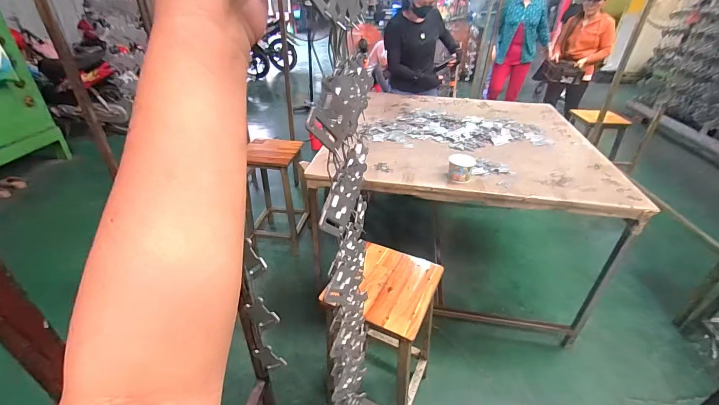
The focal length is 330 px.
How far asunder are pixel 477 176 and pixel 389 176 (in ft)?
1.09

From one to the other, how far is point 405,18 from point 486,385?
2025 millimetres

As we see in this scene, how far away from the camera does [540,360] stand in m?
1.44

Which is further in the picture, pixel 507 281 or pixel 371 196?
pixel 371 196

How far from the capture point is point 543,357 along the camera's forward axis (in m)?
1.45

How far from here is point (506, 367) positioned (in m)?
1.45

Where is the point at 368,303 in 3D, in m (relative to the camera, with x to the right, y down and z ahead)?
(0.026, 0.287, 0.948)

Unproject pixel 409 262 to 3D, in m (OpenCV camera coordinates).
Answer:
(0.168, 0.201, 1.119)

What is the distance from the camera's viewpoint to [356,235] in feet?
1.50

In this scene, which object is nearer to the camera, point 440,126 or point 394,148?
point 394,148

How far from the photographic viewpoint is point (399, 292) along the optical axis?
993 mm

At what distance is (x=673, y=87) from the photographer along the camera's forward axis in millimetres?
1999

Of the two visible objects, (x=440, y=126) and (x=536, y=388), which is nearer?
(x=536, y=388)

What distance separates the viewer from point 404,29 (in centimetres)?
208.9

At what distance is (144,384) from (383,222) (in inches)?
84.67

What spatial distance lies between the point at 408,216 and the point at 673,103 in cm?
172.6

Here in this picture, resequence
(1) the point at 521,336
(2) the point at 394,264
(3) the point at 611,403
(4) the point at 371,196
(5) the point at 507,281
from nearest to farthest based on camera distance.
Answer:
(2) the point at 394,264, (3) the point at 611,403, (1) the point at 521,336, (5) the point at 507,281, (4) the point at 371,196

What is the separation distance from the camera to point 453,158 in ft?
4.08

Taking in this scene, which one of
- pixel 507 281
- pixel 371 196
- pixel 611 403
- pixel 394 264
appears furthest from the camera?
pixel 371 196

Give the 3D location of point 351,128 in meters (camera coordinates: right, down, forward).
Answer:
(-0.008, -0.074, 0.331)

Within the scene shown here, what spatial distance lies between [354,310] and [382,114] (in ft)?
5.05

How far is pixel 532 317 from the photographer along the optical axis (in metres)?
1.72

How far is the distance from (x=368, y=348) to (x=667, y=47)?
2.49m
